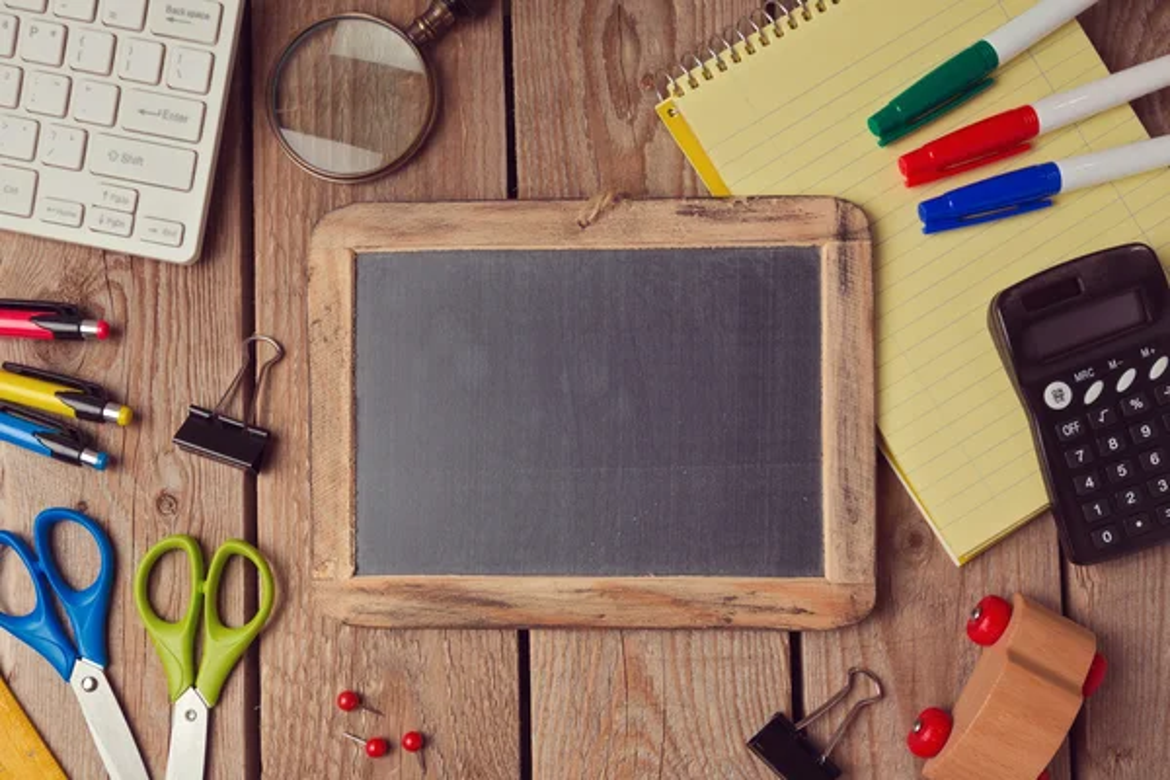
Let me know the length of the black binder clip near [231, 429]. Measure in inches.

2.0

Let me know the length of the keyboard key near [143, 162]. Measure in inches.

1.6

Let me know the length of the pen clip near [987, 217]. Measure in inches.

2.0

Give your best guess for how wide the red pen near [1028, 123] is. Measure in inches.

0.6

